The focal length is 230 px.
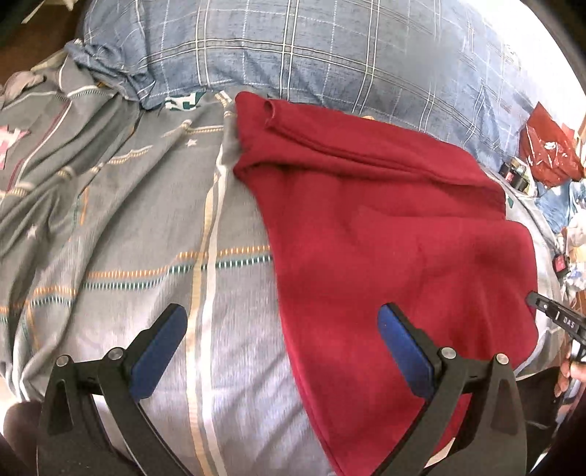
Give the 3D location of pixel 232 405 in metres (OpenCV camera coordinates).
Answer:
(-0.032, 0.106, 0.112)

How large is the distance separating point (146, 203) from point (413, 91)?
49.1 centimetres

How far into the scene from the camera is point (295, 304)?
0.143m

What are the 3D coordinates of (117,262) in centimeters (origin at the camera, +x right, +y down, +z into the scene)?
(-13.2, 1.9, 14.5)

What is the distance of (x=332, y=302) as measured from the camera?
0.475 ft

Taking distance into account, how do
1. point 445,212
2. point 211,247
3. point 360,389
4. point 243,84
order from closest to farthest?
point 360,389
point 211,247
point 445,212
point 243,84

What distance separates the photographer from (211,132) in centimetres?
25.0

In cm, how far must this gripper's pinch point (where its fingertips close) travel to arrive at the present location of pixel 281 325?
2.2

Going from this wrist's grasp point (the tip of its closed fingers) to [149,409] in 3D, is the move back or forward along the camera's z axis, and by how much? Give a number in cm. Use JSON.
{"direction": "back", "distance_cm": 3.2}

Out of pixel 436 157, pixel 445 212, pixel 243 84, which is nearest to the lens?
pixel 445 212

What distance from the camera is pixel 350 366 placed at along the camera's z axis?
0.123 m

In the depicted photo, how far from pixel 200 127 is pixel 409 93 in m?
0.397

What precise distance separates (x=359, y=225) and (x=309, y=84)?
0.989ft

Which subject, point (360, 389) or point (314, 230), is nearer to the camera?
point (360, 389)

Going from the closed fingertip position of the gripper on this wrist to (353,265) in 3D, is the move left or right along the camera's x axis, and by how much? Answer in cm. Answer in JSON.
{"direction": "right", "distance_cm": 5.1}

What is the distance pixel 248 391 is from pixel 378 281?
0.118 m

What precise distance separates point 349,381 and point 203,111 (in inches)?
13.78

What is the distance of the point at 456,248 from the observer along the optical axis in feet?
0.549

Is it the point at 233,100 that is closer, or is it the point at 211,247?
the point at 211,247

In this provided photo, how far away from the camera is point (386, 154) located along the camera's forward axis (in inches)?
8.72

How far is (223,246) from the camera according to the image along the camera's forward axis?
0.163 metres

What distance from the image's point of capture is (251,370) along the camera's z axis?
12.5cm

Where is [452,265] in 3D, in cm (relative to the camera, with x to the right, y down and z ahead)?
(15.7, 2.5, 16.3)

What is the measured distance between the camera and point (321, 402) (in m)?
0.109

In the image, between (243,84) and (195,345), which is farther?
(243,84)

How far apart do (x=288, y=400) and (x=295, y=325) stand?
53mm

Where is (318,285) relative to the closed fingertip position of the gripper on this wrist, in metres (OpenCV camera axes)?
(0.025, -0.003, 0.018)
